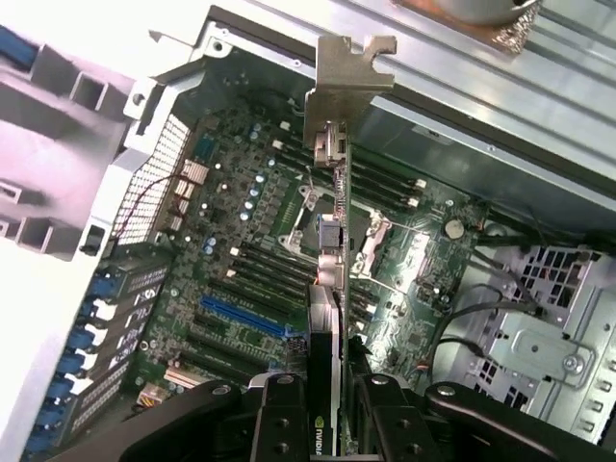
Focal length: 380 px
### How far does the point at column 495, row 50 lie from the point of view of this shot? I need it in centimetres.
41.6 centimetres

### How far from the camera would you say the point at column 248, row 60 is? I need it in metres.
0.261 metres

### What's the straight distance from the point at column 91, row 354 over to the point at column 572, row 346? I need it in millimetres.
393 millimetres

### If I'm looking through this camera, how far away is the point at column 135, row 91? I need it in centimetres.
25.2 centimetres

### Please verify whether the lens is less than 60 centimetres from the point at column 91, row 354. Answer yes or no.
Yes

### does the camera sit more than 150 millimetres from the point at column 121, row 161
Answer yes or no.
Yes

